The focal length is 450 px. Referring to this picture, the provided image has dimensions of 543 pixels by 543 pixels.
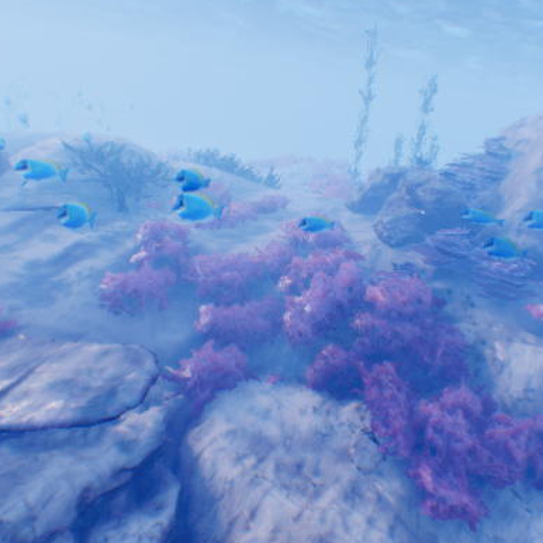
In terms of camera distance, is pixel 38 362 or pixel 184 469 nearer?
pixel 38 362

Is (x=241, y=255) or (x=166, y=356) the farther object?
(x=241, y=255)

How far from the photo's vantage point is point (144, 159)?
51.8 feet

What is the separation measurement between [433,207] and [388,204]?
2582 millimetres

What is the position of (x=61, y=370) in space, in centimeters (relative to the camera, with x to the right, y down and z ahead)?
(-306, 141, 703)

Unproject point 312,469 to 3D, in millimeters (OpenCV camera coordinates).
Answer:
(719, 3208, 7716)

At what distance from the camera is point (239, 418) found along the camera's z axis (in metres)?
8.35

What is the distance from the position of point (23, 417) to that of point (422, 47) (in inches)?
1526

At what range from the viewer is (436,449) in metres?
7.82

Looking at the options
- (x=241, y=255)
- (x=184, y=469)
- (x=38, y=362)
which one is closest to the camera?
(x=38, y=362)

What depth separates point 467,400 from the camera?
8.03 metres

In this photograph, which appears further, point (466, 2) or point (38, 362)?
point (466, 2)

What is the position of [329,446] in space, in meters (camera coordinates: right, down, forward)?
(1.04, 2.96, 7.98)

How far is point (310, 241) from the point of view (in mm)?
12603

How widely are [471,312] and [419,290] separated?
1.44m

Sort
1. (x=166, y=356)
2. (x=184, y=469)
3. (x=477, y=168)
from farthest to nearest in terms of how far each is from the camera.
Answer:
(x=477, y=168), (x=166, y=356), (x=184, y=469)

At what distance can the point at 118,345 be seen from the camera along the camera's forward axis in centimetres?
751

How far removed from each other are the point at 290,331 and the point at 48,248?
238 inches

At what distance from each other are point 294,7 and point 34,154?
75.5 feet

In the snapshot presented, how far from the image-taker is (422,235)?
12.1m

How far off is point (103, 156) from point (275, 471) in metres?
11.1

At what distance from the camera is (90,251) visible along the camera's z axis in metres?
11.2

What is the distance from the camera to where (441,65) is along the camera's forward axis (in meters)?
41.3
